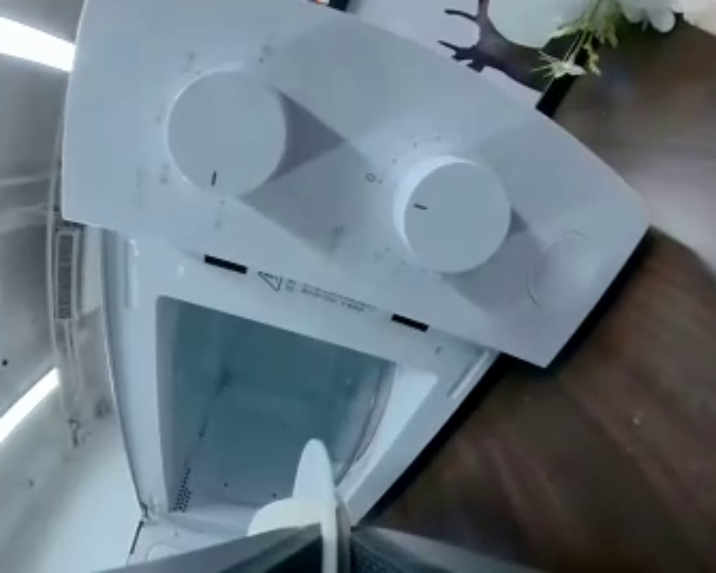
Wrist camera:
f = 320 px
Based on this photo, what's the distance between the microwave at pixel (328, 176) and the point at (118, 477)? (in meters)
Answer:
about 4.535 metres
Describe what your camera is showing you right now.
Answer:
A white microwave with two round knobs stands open on a dark brown surface, with your gripper in front of it and some white flowers near the top right corner.
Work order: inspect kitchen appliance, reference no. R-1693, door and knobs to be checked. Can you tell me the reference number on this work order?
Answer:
The reference number is R-1693.
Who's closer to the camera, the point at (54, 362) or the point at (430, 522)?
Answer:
the point at (430, 522)
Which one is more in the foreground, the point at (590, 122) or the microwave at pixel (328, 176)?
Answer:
the microwave at pixel (328, 176)
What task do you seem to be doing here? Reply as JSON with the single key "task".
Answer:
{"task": "working at the open microwave, perhaps putting something in, taking something out or moving the door"}
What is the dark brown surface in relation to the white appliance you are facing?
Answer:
Underneath it
